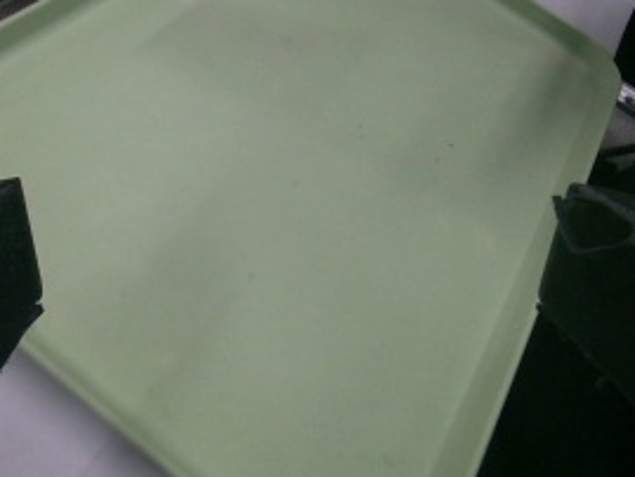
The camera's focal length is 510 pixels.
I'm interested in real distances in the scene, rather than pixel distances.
As the crow flies, point (145, 29) to point (369, 159) is 13.2 cm.
The distance between the lens and point (289, 249) is 22.2 cm.
Along the camera's viewing axis, point (369, 159) is 26.4 cm out.
